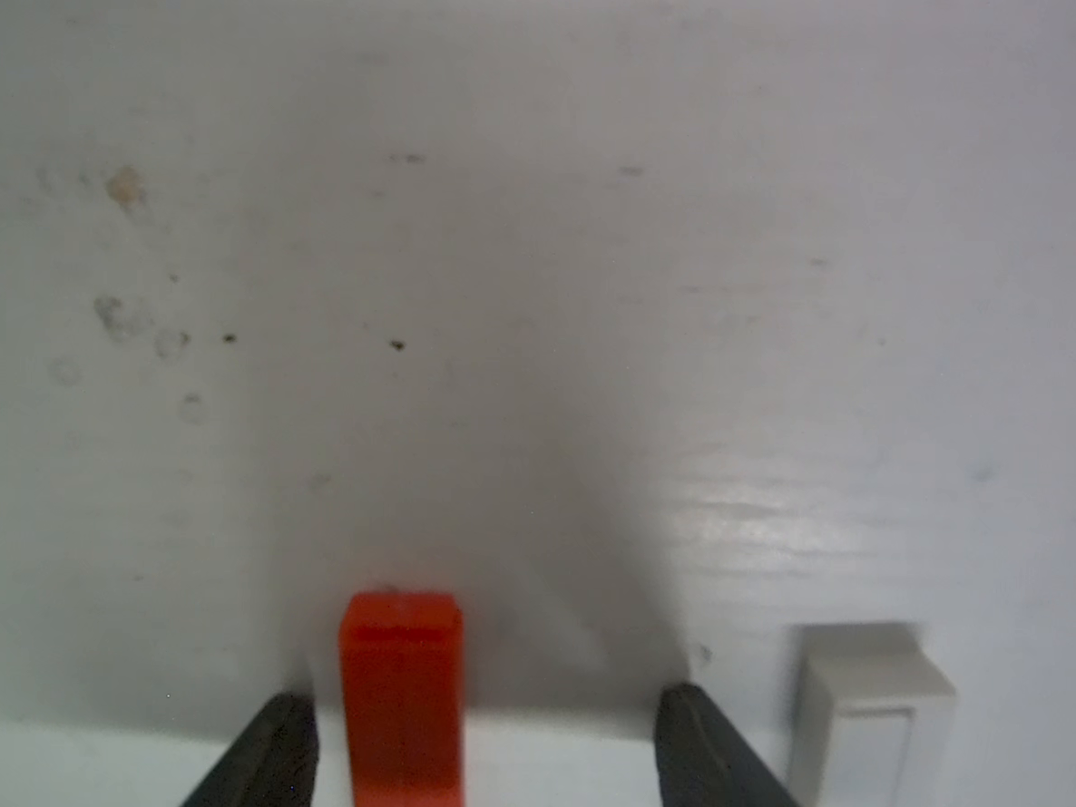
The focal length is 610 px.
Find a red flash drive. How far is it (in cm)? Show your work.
Position in the image: (400, 637)
Edges: (350, 758), (461, 757)
Size in the image = sqrt((461 - 350)^2 + (758 - 757)^2) = 111 px
Real size ≈ 1.5 cm
Depth = focal length * real size / size in the image = 610 * 1.5 / 111 = 8.2 cm
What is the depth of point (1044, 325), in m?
0.07
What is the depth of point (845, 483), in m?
0.08
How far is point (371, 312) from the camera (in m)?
0.07
